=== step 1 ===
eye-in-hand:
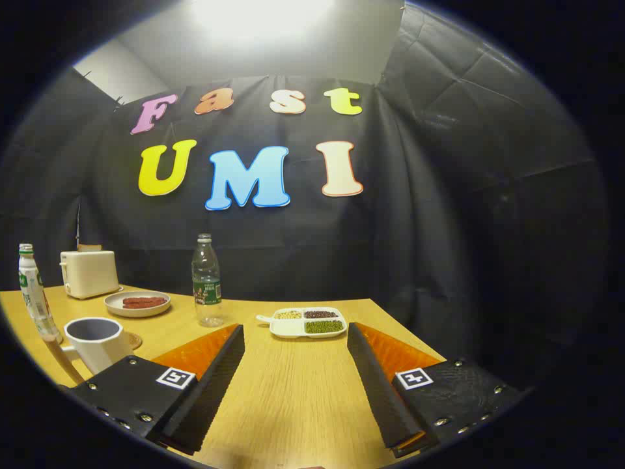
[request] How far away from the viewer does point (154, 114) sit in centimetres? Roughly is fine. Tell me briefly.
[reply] The distance between the lens and point (154, 114) is 77cm.
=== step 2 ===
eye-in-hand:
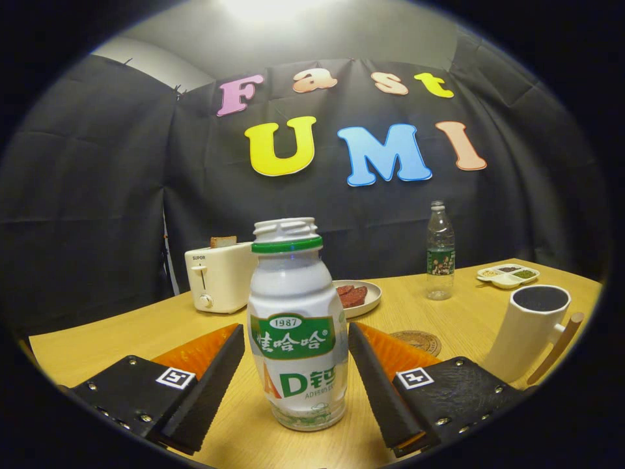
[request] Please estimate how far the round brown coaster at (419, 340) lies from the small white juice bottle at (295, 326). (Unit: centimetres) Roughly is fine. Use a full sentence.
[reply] The 3D distance between the round brown coaster at (419, 340) and the small white juice bottle at (295, 326) comes to 19cm.
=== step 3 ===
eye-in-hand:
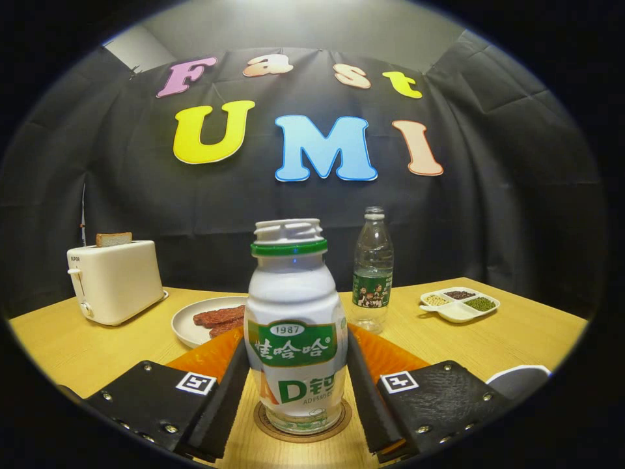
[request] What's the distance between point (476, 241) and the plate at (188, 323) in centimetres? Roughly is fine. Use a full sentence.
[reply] In the real scene, point (476, 241) and the plate at (188, 323) are separated by 98cm, point to point.
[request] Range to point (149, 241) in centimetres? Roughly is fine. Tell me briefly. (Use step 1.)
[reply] The estimated depth of point (149, 241) from the camera is 68cm.
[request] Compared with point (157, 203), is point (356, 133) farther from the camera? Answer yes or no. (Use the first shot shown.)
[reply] Yes
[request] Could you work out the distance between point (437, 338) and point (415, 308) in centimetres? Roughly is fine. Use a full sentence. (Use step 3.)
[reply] The segment joining point (437, 338) and point (415, 308) has a length of 12cm.
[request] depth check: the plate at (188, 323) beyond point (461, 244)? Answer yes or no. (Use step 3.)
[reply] No
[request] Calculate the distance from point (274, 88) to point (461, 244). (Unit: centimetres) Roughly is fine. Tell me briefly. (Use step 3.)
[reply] The distance of point (274, 88) from point (461, 244) is about 103cm.
